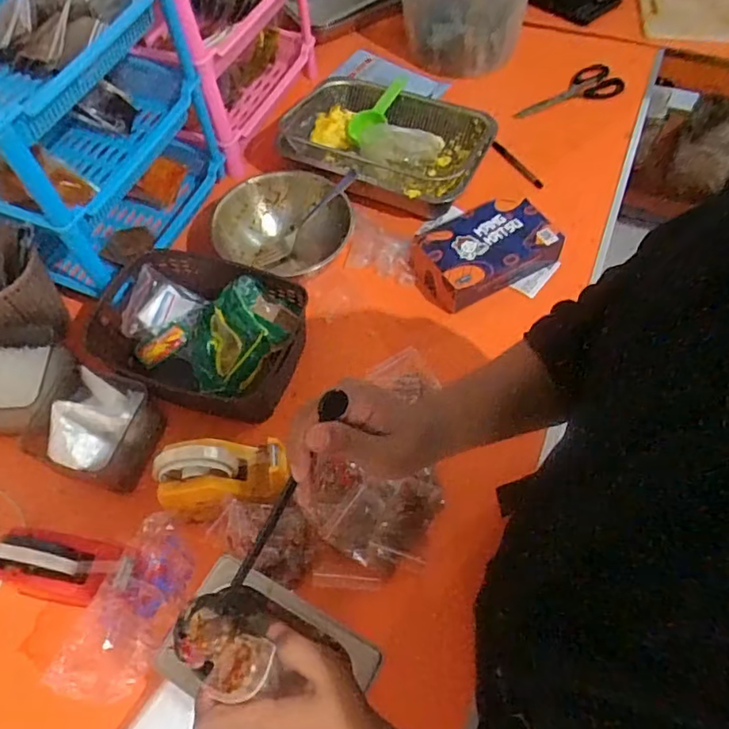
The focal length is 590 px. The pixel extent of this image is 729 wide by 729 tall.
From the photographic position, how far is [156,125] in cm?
82.6

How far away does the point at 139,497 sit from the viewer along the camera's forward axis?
2.401ft

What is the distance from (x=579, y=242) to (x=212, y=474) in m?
0.804

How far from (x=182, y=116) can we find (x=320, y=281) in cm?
29.5

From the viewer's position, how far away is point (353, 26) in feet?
3.570

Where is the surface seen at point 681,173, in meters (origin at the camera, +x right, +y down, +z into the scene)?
(0.884, -0.534, 1.636)

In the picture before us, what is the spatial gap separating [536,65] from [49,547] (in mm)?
1141

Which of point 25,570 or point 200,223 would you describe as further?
point 200,223

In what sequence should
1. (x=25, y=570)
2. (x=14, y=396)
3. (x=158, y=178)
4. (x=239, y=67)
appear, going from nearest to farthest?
(x=25, y=570) < (x=14, y=396) < (x=158, y=178) < (x=239, y=67)

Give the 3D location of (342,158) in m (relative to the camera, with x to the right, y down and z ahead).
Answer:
(-0.033, -0.307, 0.876)

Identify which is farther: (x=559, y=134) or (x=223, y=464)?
(x=559, y=134)

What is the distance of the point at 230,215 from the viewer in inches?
33.69

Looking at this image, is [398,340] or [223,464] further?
[398,340]

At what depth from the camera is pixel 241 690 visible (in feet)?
1.303

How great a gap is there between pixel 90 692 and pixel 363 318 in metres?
0.521

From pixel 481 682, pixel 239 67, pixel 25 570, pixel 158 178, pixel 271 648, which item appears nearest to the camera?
pixel 271 648

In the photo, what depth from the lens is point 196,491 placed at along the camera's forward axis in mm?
620

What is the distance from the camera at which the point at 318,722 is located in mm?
399

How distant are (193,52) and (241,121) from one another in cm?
22.5

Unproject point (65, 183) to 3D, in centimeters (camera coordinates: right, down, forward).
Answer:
(-36.0, -21.8, 70.6)

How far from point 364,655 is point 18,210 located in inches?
24.40

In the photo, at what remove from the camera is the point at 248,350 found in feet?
2.291

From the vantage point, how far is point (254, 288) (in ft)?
2.490
